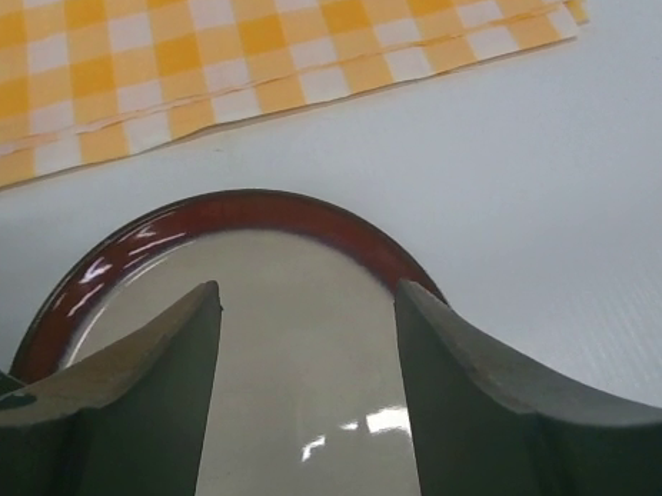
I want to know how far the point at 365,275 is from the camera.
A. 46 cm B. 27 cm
B. 27 cm
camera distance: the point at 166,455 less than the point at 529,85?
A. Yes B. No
A. Yes
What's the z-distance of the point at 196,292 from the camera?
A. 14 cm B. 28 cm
A. 14 cm
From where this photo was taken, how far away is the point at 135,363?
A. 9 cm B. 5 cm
A. 9 cm
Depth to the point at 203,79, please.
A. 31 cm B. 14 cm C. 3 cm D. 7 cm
A. 31 cm
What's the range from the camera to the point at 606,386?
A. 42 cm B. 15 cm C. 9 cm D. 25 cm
D. 25 cm
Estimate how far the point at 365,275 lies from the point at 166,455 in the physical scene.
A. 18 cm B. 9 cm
A. 18 cm
